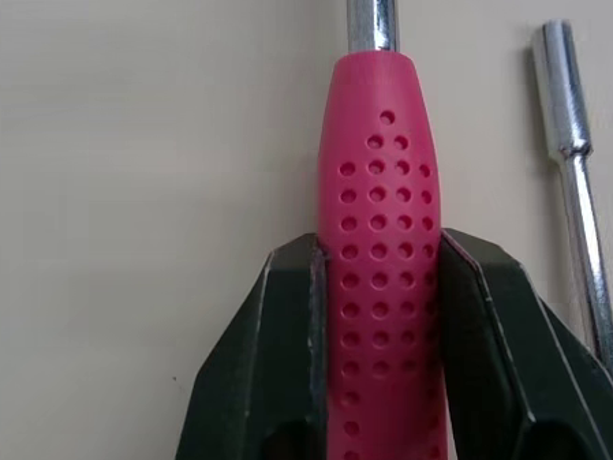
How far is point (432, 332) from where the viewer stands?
0.273 ft

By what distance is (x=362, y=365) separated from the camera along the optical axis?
0.269 feet

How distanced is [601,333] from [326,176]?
63 millimetres

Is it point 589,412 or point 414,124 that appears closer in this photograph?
point 589,412

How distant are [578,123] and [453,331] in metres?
0.068

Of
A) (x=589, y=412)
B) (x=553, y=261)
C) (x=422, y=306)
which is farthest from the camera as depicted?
(x=553, y=261)

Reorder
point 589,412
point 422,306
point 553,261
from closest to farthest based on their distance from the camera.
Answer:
point 589,412, point 422,306, point 553,261

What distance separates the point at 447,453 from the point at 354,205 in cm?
4.3

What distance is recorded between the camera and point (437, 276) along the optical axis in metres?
0.085

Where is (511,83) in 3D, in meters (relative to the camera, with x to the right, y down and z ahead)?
(0.049, -0.035, 0.124)

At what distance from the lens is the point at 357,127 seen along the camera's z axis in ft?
0.297

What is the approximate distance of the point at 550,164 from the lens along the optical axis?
117mm

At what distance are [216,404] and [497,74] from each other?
102mm

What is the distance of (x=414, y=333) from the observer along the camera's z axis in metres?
0.082

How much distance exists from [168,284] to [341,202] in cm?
4.4

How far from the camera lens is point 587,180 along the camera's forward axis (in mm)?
113

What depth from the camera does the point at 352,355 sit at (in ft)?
0.270

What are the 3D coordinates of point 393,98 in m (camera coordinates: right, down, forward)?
(0.015, -0.022, 0.091)

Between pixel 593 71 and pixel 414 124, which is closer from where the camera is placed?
pixel 414 124

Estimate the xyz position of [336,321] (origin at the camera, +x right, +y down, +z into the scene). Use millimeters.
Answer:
(5, 14, 83)

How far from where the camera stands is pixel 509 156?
0.118m

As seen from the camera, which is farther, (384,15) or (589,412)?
(384,15)

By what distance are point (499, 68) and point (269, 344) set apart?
95 millimetres
